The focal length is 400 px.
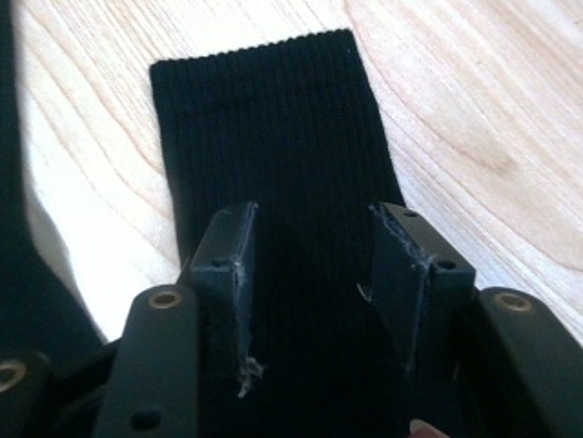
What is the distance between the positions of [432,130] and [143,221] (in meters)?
0.103

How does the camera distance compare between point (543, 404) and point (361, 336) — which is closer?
point (543, 404)

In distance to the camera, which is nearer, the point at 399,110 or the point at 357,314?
the point at 357,314

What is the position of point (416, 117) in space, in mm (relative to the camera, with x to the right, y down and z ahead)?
(44, -36, 141)

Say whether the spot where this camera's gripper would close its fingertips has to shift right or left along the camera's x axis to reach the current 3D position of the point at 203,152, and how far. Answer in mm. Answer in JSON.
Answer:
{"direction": "left", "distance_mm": 33}

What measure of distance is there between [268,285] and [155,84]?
0.082 meters

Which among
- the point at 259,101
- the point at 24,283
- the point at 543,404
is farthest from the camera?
the point at 259,101

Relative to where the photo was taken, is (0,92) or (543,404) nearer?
(543,404)

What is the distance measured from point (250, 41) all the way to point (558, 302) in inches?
5.37

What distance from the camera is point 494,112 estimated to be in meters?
0.145

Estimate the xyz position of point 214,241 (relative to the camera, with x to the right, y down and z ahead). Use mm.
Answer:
(-16, 5, 81)

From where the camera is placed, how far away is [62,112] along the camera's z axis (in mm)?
130

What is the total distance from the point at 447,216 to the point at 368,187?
0.028 metres

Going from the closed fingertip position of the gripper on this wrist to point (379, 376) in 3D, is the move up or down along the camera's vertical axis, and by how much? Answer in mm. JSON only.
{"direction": "down", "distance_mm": 33}

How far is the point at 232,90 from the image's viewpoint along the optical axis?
0.137 meters

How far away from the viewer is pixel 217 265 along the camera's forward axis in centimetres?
7.4

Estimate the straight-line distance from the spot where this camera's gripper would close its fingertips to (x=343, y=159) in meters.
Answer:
0.036

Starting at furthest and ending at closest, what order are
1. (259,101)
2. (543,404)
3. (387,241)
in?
(259,101), (387,241), (543,404)

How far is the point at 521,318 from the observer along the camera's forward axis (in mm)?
65

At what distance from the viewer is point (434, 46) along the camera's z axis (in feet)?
0.488

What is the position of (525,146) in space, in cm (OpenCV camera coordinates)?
(8.2, -2.5, 14.2)

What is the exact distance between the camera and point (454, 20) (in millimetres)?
152

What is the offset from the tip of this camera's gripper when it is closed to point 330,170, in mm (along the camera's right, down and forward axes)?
(9, -22, 20)

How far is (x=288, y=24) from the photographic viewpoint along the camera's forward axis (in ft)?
0.476

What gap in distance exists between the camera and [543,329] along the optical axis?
0.206 ft

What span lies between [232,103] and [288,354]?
0.085 meters

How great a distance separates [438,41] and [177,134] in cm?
10.2
